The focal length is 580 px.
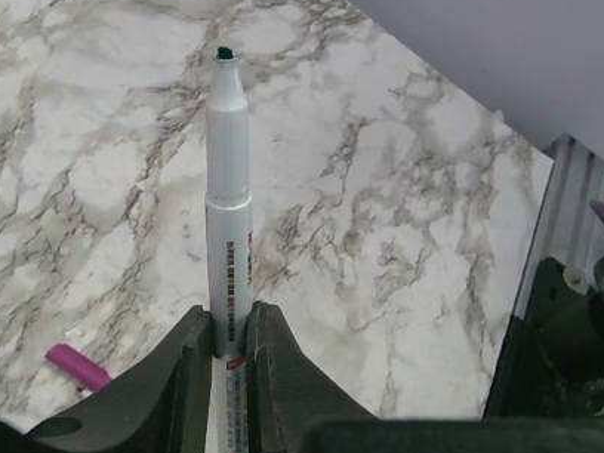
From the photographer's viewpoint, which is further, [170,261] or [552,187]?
[552,187]

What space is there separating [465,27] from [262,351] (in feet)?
2.09

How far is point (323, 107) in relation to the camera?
55.0 centimetres

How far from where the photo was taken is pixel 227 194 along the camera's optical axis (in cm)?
11.6

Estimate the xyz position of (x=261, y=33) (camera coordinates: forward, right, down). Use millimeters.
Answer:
(565, -40, -186)

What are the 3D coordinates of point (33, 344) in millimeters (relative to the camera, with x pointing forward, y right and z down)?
(324, -156, 68)

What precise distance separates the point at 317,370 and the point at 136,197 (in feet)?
1.09

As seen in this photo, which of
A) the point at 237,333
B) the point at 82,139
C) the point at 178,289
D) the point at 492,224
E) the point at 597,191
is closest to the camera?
the point at 237,333

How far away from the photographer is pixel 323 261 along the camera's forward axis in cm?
45.5

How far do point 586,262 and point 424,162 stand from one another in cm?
20.0

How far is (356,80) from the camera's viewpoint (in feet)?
1.95

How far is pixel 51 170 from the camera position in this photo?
1.264 feet

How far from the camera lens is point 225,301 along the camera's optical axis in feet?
0.43

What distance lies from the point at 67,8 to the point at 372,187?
0.979 ft

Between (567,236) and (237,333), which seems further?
(567,236)

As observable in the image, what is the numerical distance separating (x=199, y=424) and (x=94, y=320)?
264 millimetres

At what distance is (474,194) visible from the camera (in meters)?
0.58

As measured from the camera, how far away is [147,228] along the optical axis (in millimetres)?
397

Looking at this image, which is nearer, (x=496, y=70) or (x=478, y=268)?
(x=478, y=268)

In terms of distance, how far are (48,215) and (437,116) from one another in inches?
16.35

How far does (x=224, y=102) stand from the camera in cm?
10.7

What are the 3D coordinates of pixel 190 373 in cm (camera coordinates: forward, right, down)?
(9.9, -1.9, 2.5)

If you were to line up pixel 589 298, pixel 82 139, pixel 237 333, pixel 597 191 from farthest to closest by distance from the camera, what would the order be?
pixel 597 191, pixel 589 298, pixel 82 139, pixel 237 333
